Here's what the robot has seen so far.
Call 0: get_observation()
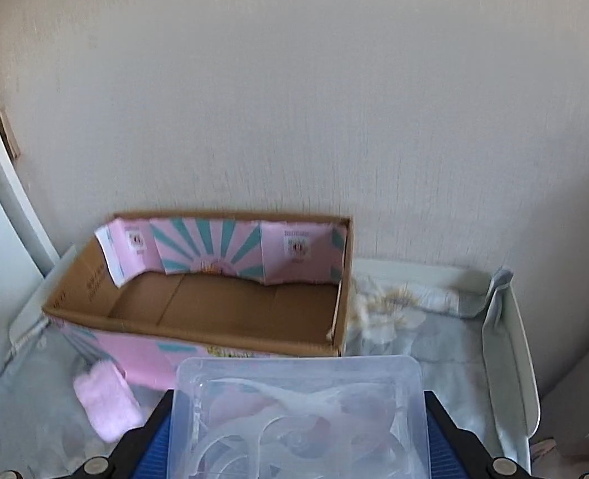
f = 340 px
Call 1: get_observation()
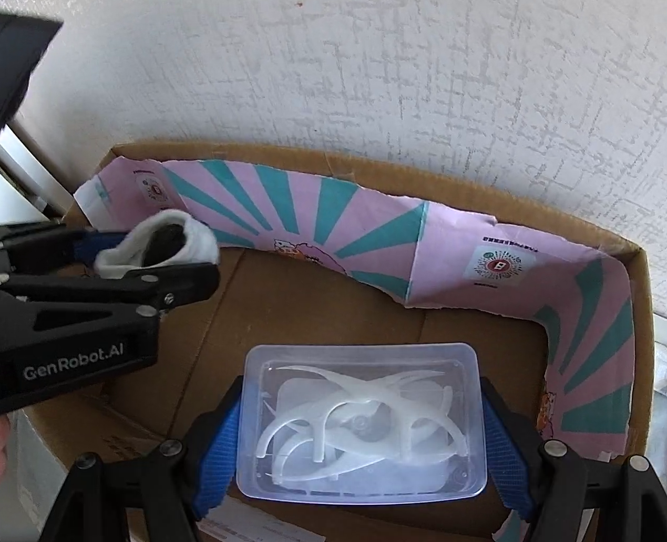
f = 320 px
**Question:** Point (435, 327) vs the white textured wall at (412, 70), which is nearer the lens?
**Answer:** white textured wall at (412, 70)

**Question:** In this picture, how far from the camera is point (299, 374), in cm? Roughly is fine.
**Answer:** 10

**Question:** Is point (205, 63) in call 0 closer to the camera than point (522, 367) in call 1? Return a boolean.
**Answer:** false

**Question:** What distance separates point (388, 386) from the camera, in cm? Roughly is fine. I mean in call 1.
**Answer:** 10

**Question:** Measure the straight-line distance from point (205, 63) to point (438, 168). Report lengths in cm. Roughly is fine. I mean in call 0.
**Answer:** 25

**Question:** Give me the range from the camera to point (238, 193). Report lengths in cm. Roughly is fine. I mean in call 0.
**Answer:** 38

